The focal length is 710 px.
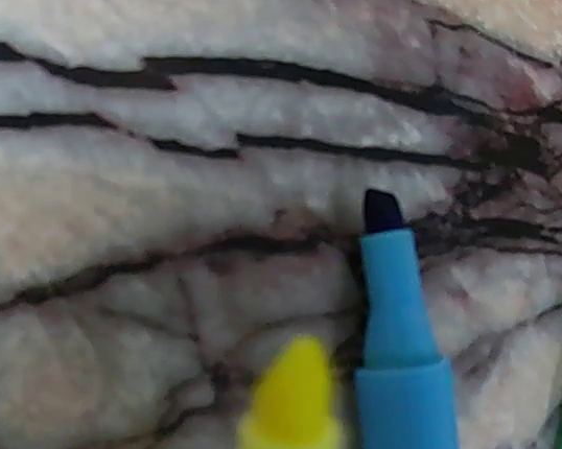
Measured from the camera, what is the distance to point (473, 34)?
4.94 inches

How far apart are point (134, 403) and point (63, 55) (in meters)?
0.051

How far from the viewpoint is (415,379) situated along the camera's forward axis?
9.8cm

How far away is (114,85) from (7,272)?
3.1 centimetres

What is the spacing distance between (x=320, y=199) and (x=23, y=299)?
47 millimetres

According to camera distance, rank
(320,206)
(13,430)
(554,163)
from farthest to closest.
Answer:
(554,163) → (320,206) → (13,430)

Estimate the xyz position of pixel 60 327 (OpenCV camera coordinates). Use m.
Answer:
(-0.030, 0.014, 0.092)

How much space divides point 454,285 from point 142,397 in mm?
55

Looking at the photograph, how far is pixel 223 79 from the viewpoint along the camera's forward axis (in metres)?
0.105

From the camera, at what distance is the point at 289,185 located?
0.107 metres

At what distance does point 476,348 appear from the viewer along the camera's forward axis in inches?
4.60

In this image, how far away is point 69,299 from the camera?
0.305 feet

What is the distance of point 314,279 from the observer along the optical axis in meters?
0.107

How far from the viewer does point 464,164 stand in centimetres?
12.0

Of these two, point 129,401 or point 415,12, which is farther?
point 415,12

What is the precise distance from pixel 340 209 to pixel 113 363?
1.65 inches

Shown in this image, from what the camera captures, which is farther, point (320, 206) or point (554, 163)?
point (554, 163)

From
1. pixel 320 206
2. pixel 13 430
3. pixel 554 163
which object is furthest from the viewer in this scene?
pixel 554 163

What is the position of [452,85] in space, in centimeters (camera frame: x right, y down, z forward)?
(3.1, -2.5, 12.2)

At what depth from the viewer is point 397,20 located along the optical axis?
11.9 centimetres

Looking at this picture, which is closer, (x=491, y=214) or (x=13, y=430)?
(x=13, y=430)

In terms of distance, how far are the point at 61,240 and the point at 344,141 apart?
0.153ft

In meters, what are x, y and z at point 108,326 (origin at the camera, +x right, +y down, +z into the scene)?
(-0.024, 0.014, 0.094)
